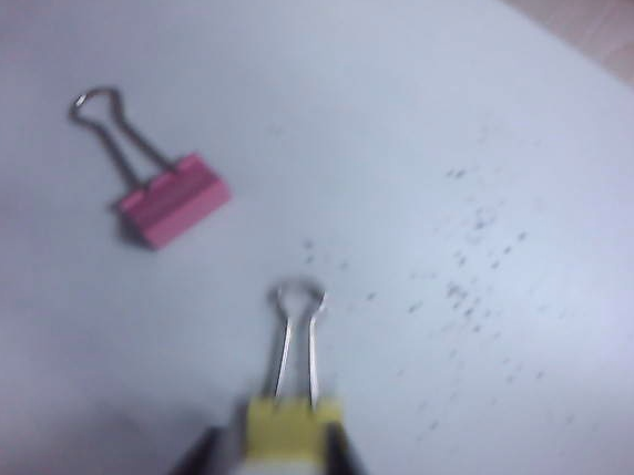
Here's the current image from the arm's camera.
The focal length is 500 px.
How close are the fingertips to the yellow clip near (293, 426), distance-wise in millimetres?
38 millimetres.
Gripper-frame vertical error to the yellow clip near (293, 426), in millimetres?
27 millimetres down.
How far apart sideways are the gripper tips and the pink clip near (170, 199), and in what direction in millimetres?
33 millimetres left.
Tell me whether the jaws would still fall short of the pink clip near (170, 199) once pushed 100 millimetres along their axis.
No.
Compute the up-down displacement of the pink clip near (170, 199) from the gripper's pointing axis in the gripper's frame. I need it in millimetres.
23 millimetres up.
